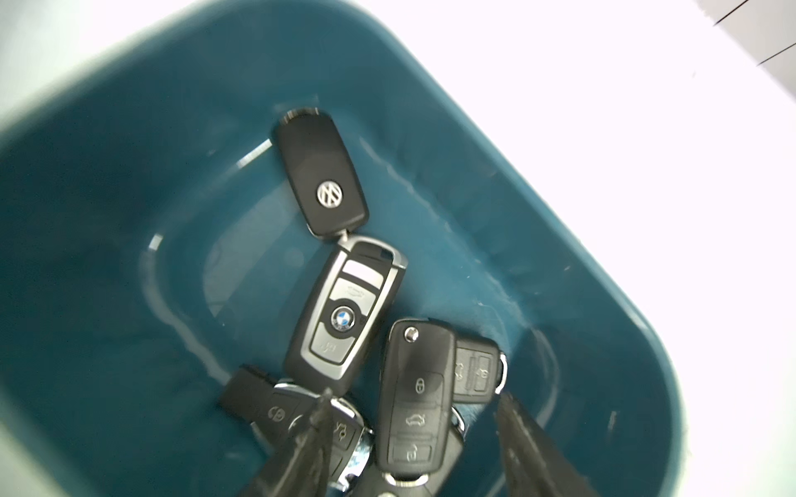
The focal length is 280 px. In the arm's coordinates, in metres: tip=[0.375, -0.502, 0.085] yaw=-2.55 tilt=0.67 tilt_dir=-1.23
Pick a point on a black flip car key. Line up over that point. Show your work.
Black flip car key: pixel (321, 174)
Where the gripper would land: (395, 380)
Gap right in the image ≈ -0.037 m
Gap up in the image ≈ 0.092 m
Image right, in the arm's axes = (cos(yaw), sin(yaw)) = (cos(-2.55), sin(-2.55)) = (-0.830, -0.558)
Image up, in the arm's axes = (-sin(yaw), cos(yaw)) = (0.558, -0.830)
Move = gap right * image right + gap up * image up = -0.037 * (-0.830, -0.558) + 0.092 * (0.558, -0.830) = (0.082, -0.056) m
New position = tip + move = (0.375, -0.502) + (0.082, -0.056) = (0.457, -0.558) m
Length of the move = sqrt(0.082^2 + (-0.056)^2) = 0.099 m
Already lined up (within 0.02 m)? 0.099 >= 0.02, so no
